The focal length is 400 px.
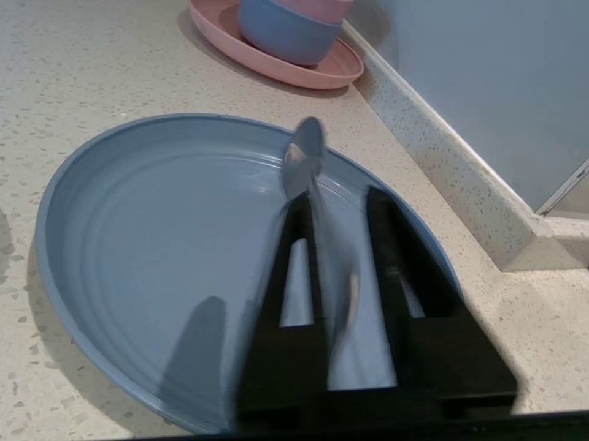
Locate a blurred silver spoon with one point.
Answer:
(304,157)

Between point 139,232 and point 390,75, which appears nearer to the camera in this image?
point 139,232

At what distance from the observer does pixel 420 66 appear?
1.351 ft

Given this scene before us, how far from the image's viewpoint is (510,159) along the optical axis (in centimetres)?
31.5

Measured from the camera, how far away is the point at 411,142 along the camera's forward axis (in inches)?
15.69

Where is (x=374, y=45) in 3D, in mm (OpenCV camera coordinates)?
(98, -215, 487)

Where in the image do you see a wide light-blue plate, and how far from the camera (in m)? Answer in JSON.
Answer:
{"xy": [157, 245], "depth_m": 0.194}

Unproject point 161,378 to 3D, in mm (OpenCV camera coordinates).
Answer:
(-49, 58, 148)

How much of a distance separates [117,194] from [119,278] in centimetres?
4.8

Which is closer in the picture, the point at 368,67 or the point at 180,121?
the point at 180,121

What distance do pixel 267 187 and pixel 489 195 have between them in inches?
7.27

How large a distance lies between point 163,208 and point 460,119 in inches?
11.13

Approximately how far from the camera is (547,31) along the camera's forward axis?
0.290 metres

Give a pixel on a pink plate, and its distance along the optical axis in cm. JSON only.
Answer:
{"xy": [292, 70], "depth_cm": 37.9}

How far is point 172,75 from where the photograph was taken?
1.100 feet

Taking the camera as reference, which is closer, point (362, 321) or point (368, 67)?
point (362, 321)

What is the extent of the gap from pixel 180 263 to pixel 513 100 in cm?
28.7

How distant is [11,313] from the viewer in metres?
0.153

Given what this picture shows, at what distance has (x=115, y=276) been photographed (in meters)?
0.173

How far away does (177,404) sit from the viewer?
0.461ft
